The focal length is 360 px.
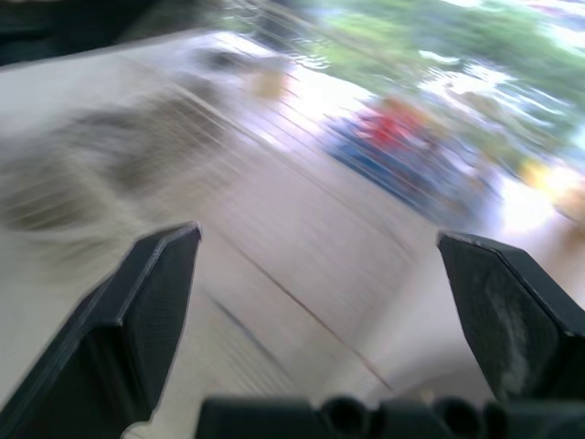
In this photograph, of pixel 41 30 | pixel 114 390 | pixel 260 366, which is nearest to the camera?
pixel 114 390

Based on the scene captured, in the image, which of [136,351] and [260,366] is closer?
[136,351]

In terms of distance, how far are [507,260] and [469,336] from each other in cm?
2.3

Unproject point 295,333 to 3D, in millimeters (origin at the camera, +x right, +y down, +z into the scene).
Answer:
(4, 92, 285)

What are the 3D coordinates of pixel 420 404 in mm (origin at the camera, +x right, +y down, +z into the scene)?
(19, 28, 52)

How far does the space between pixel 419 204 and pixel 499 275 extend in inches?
13.34

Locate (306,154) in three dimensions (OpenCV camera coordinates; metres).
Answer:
(0.020, -0.080, 0.446)

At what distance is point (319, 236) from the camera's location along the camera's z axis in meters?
0.355

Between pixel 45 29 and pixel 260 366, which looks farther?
pixel 45 29

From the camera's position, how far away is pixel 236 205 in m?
0.378

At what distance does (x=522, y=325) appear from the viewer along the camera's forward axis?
0.215 ft

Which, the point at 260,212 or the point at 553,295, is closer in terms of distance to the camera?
the point at 553,295

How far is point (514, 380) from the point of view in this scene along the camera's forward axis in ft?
0.221

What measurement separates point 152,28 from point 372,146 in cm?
63.0

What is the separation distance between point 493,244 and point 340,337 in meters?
0.224

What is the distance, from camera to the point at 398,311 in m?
0.302

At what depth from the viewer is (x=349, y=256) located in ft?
1.117

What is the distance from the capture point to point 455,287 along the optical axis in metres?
0.092

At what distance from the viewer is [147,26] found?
2.615 ft

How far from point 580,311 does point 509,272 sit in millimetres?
13

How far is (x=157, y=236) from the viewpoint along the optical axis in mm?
82

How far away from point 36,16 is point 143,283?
3.241ft

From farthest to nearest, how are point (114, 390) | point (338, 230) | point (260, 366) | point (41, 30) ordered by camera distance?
point (41, 30) > point (338, 230) > point (260, 366) > point (114, 390)
